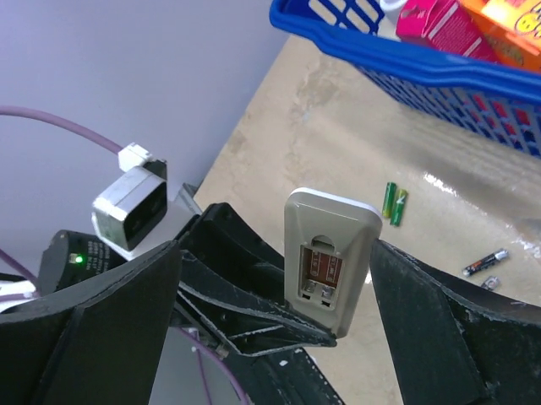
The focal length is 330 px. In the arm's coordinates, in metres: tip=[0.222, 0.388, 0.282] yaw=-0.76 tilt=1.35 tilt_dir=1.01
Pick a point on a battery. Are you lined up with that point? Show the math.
Battery: at (493, 259)
Where the gripper would land if lowered vertically: (324, 263)
Gap right in the picture ≈ 0.047 m
Gap up in the picture ≈ 0.035 m
Picture right, in the arm's axes = (cos(yaw), sin(yaw)) = (cos(-0.76), sin(-0.76)) = (0.725, -0.689)
Picture up, in the arm's axes = (-sin(yaw), cos(yaw)) = (0.689, 0.725)
Move = gap right × picture right + gap up × picture up = 0.047 × (0.725, -0.689) + 0.035 × (0.689, 0.725) = (0.058, -0.007) m
New position = tip + move = (0.222, 0.388) + (0.058, -0.007) = (0.280, 0.381) m
Distance to move = √(0.058² + (-0.007)²) = 0.058 m
Lined up (within 0.02 m)? 0.058 ≥ 0.02, so no
